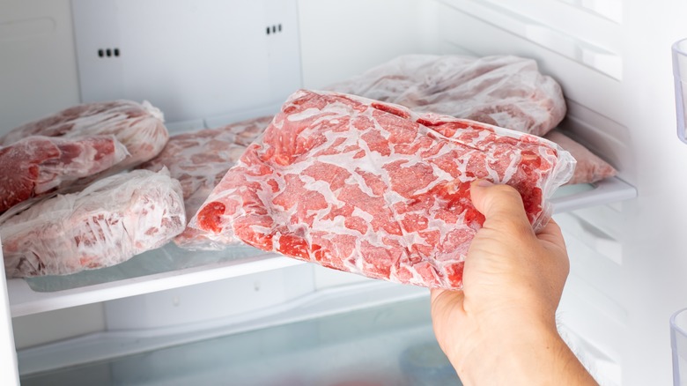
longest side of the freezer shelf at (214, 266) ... 44.0 cm
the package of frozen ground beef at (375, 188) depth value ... 89.6 cm
